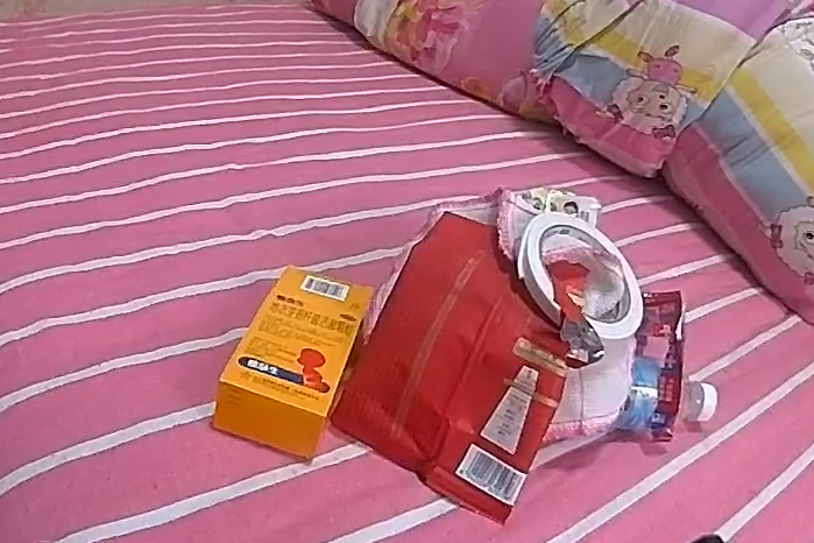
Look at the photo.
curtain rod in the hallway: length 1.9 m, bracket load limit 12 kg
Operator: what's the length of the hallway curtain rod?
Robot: 1.9 m
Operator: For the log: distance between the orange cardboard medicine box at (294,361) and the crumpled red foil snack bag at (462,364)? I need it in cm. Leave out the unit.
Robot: 11.0
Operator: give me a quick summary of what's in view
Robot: A yellow-orange box, a red packet, a white ring-shaped roll, a cloth and a bottle sit together on a pink and white striped bed sheet, with patterned bedding behind them.
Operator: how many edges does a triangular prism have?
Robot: 9 edges
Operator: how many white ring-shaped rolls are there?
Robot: just one
